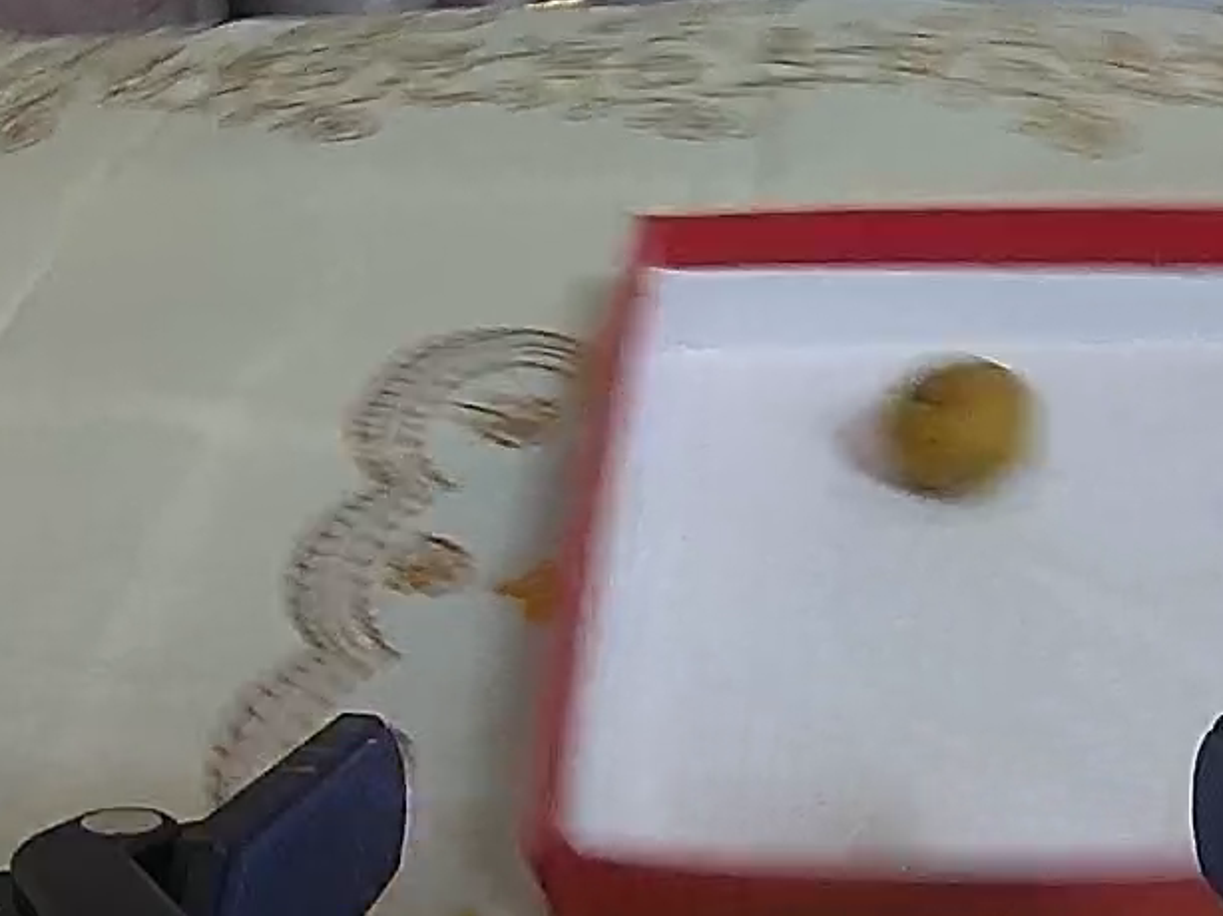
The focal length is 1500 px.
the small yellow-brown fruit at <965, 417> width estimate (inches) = 1.2
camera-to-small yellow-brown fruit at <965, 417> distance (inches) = 11.7
